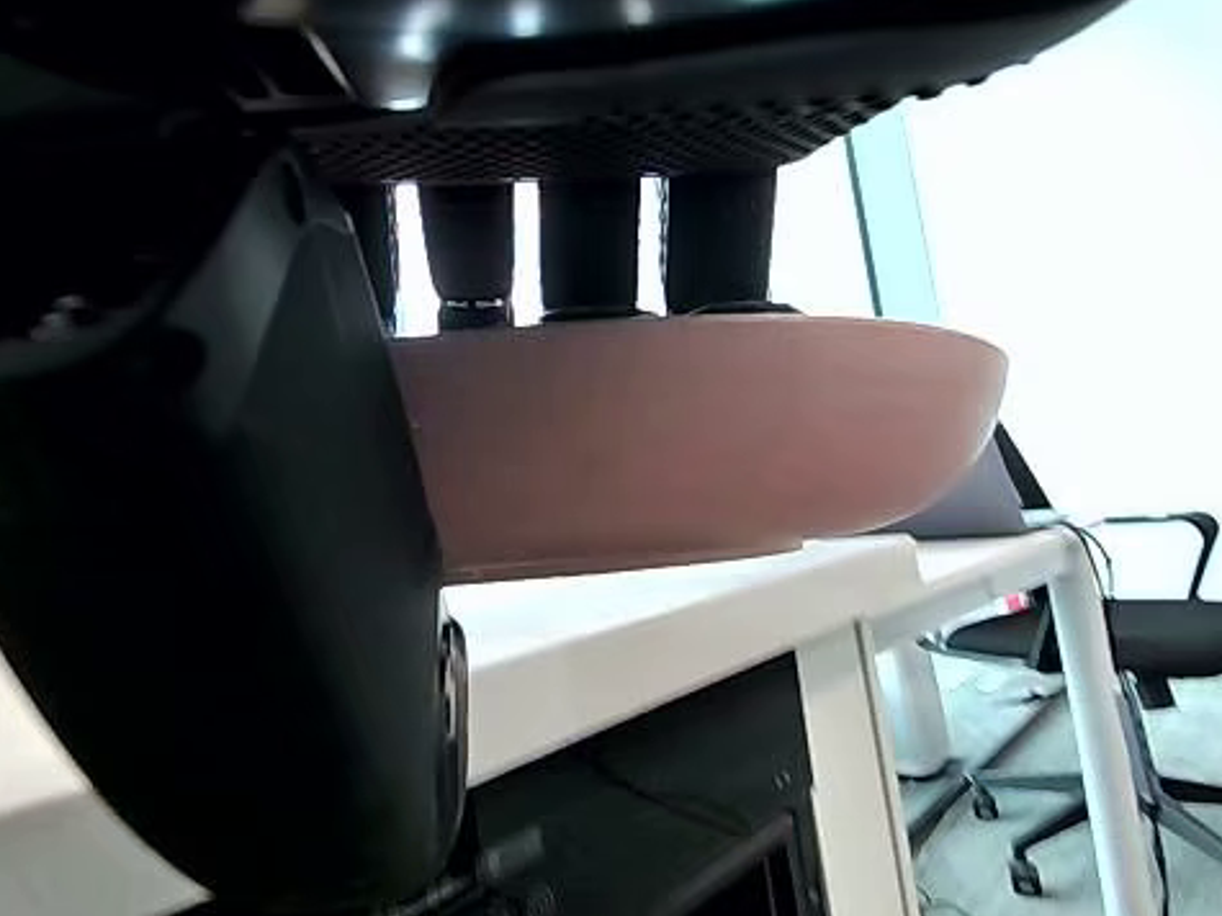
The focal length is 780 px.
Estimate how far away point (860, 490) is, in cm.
8.7
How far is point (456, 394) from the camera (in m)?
0.079
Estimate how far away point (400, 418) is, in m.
0.070
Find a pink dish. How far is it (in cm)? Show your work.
Position in the image: (706, 436)
Edges: (696, 316), (715, 560)
Apparent size = √((715 − 696)² + (560 − 316)²) = 245 px
True size ≈ 2.8 cm
Depth = focal length × true size ÷ apparent size = 780 × 2.8 ÷ 245 = 8.9 cm
